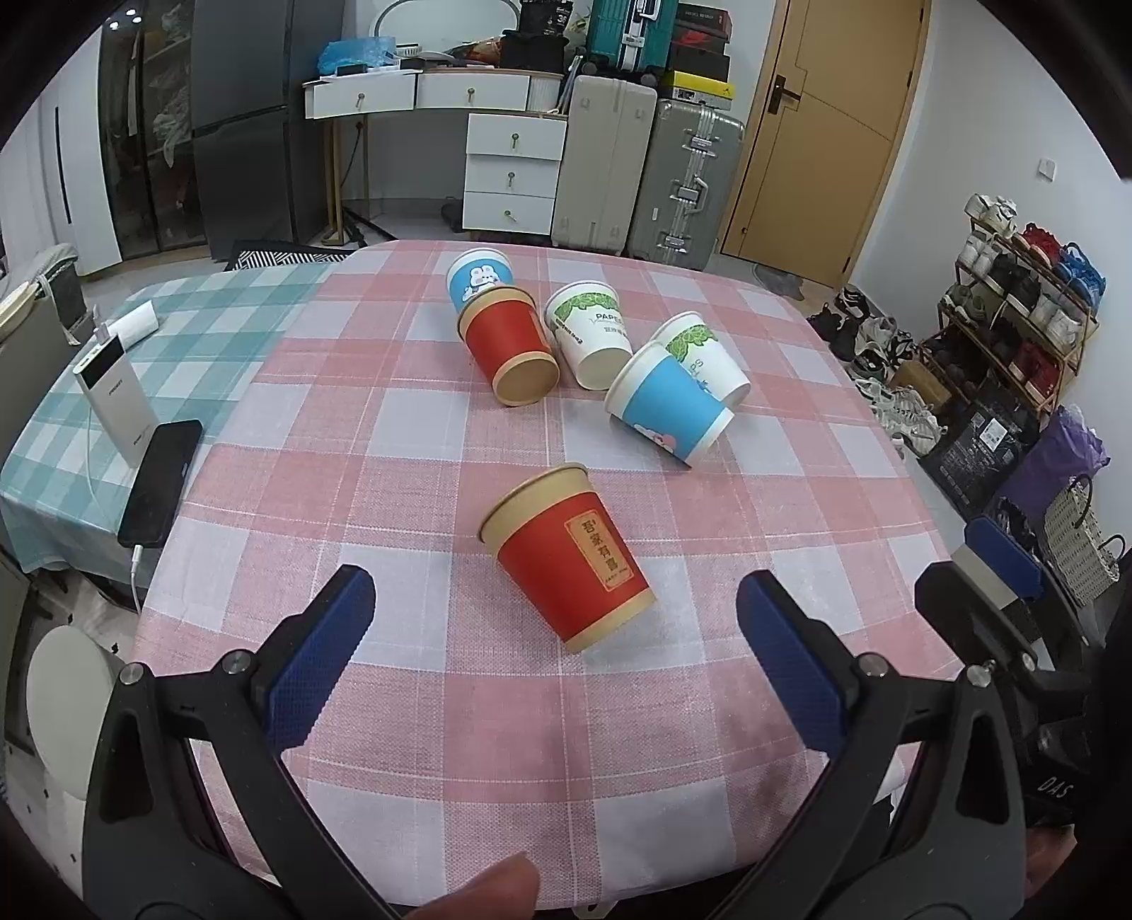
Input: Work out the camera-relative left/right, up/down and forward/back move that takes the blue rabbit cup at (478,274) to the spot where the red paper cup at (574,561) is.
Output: Right by 8.2 cm, down by 21.8 cm, back by 18.4 cm
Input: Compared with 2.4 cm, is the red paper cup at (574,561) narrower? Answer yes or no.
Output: No
